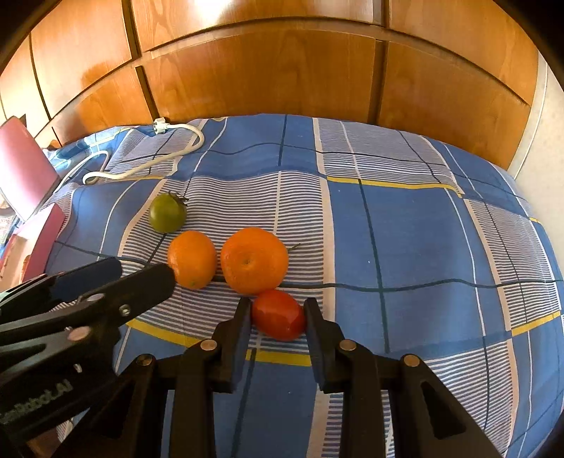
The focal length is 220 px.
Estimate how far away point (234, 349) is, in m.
0.077
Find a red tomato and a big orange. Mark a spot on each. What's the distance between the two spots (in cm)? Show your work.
Red tomato: at (278, 313), depth ~ 10.6 cm
Big orange: at (253, 264), depth ~ 11.3 cm
Difference across the image ~ 2.8 cm
Depth difference = 11.3 - 10.6 = 0.7 cm
Total distance = sqrt(difference across the image**2 + depth difference**2) = sqrt(2.8**2 + 0.7**2) = 2.9 cm
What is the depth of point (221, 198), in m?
0.184
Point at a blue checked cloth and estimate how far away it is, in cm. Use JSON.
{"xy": [405, 229], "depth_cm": 15.2}
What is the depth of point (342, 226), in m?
0.158
